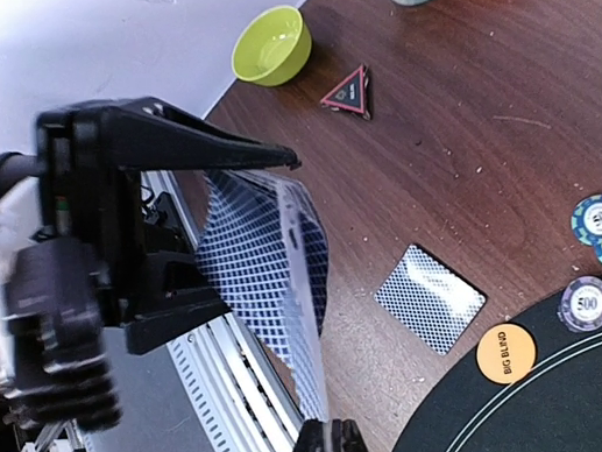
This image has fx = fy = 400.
At what distance from the camera does pixel <438, 336> appear?
(a) 0.68 m
(b) 0.31 m

(b)

I want to know how far pixel <528, 330> is from the camera.
(a) 1.21 m
(b) 0.27 m
(c) 0.57 m

(b)

distance from camera to pixel <498, 241>?
(a) 1.12 m
(b) 0.58 m
(c) 0.16 m
(d) 0.30 m

(d)

pixel <134, 381> or pixel <601, 385> nearer to camera
(a) pixel <601, 385>
(b) pixel <134, 381>

(a)

From the viewpoint of this shot, is pixel <438, 86> under 0.7 m away?
(a) No
(b) Yes

(b)

I want to know how far pixel <75, 119> is from the camera.
(a) 0.06 m
(b) 0.12 m

(b)

